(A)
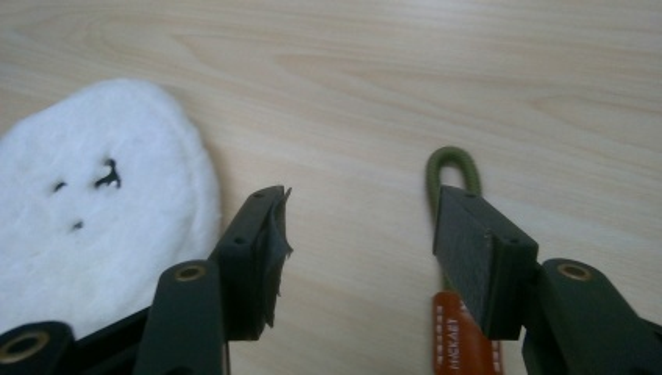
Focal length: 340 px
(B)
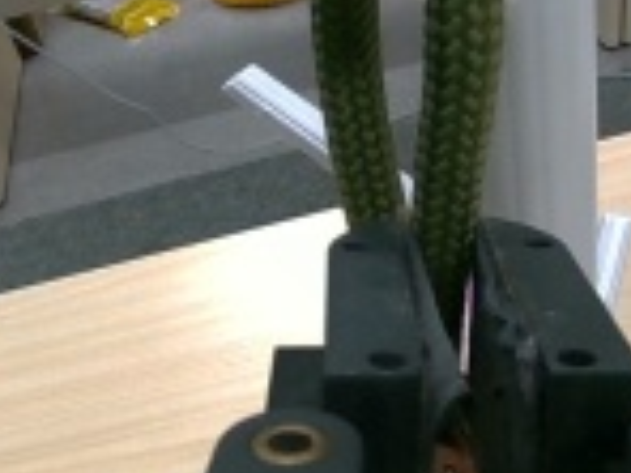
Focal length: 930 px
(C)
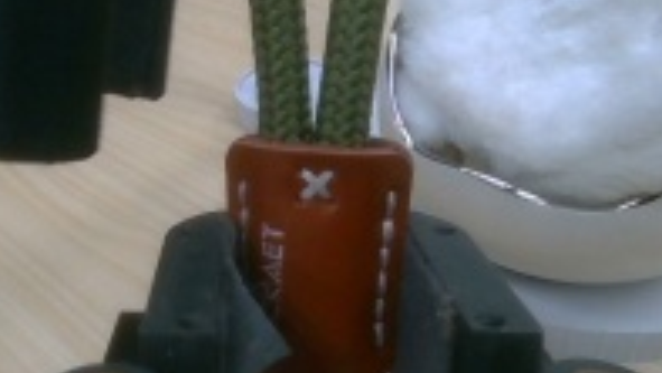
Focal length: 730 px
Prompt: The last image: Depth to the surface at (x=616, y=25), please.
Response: 0.211 m

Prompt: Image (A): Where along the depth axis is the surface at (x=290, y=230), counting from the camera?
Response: 0.170 m

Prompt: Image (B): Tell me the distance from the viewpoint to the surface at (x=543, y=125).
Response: 0.115 m

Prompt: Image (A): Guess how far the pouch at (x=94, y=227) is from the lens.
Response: 0.165 m

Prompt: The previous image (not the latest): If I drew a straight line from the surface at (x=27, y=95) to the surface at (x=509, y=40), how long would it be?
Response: 1.946 m

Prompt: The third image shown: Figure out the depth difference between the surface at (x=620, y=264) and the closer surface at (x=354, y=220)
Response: 0.150 m

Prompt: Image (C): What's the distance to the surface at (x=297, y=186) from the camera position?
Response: 0.078 m

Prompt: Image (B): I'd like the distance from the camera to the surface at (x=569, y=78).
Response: 0.118 m

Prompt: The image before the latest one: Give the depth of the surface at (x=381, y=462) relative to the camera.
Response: 0.079 m

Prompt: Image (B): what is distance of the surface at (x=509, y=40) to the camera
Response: 0.105 m

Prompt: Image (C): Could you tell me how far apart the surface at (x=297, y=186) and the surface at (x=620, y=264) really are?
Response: 0.177 m

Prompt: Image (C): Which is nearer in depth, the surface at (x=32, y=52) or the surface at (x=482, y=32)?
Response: The surface at (x=32, y=52)

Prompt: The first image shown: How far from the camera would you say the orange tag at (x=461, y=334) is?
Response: 0.134 m

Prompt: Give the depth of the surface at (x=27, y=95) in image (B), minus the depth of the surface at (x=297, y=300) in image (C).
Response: 1.851 m

